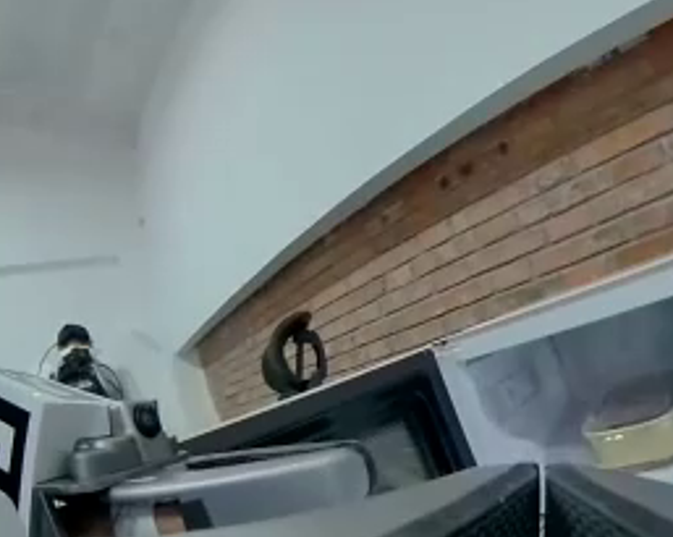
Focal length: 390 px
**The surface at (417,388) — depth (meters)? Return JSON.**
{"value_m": 0.437}

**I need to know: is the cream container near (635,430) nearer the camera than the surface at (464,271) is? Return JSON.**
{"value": true}

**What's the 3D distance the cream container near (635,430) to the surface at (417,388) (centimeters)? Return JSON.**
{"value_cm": 24.2}

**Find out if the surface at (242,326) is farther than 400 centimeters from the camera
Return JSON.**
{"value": false}

